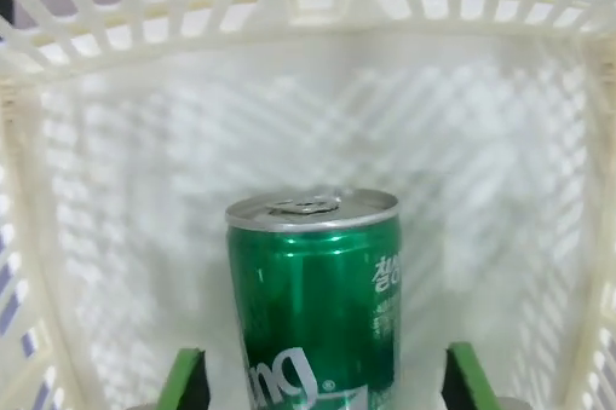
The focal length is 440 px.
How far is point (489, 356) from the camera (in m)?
0.173
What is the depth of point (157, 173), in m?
0.150
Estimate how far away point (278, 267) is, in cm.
10.2
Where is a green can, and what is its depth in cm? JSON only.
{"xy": [315, 342], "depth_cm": 10.4}
